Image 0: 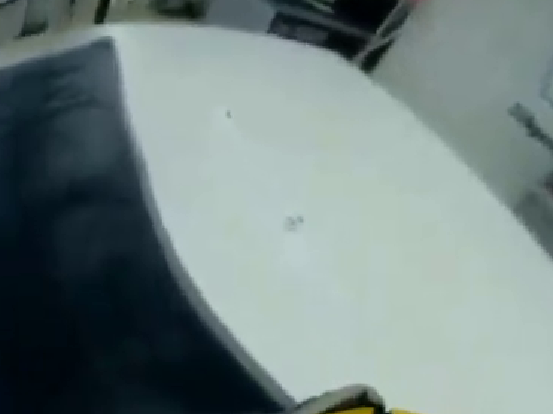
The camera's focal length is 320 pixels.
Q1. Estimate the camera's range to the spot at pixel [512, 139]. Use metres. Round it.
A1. Around 1.83 m

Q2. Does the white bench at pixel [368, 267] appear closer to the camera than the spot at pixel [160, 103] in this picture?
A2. Yep

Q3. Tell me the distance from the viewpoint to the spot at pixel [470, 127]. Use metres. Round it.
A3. Around 2.08 m

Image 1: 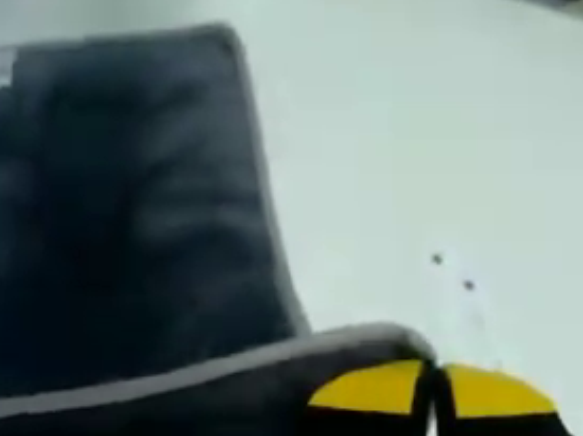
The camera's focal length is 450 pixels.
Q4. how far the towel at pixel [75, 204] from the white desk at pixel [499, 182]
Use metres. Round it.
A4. Around 0.37 m

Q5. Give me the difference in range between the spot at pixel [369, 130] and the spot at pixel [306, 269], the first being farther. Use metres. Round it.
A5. Around 0.09 m

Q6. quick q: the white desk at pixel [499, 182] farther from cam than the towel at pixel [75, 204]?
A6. Yep

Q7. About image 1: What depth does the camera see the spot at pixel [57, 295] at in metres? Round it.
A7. Around 0.27 m

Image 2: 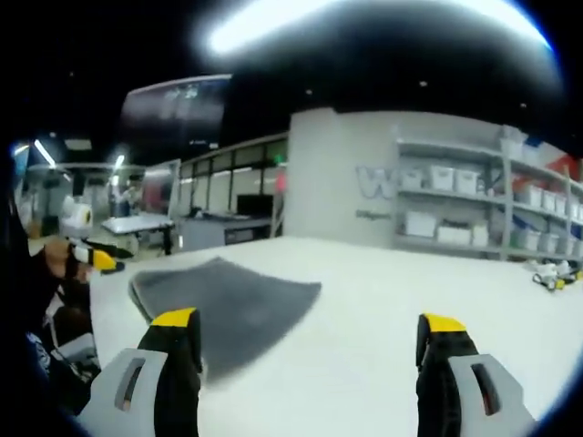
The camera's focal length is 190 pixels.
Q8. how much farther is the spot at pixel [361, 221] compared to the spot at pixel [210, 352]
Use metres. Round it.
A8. Around 2.53 m

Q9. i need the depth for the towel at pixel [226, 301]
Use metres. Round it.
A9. Around 0.35 m

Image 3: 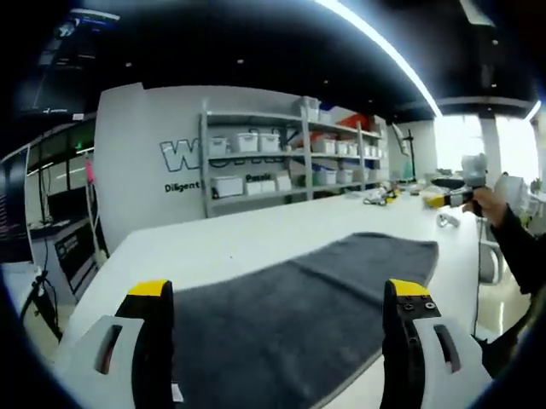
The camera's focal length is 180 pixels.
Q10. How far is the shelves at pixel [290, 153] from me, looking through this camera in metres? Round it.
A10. Around 2.54 m

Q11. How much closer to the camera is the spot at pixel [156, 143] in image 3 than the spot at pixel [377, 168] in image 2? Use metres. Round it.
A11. 0.47 m

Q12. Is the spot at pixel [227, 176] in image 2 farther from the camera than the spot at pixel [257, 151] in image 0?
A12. Yep

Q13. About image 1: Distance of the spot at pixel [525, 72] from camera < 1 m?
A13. Yep

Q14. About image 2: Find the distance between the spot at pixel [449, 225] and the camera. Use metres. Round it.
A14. Around 2.12 m

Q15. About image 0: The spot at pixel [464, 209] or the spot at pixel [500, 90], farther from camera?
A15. The spot at pixel [500, 90]

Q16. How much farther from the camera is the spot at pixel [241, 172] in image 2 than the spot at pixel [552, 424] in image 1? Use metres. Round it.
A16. 4.12 m

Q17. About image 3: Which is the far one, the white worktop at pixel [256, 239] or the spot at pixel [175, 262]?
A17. The white worktop at pixel [256, 239]

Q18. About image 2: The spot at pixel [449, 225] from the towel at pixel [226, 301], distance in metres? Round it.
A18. Around 2.80 m

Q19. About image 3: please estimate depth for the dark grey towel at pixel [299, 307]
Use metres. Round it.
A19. Around 0.28 m

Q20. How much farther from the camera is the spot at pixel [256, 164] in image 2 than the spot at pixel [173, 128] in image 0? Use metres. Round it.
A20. 3.65 m

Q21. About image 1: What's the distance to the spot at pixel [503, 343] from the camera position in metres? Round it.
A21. Around 0.30 m

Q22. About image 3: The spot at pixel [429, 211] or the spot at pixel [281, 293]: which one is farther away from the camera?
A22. The spot at pixel [429, 211]

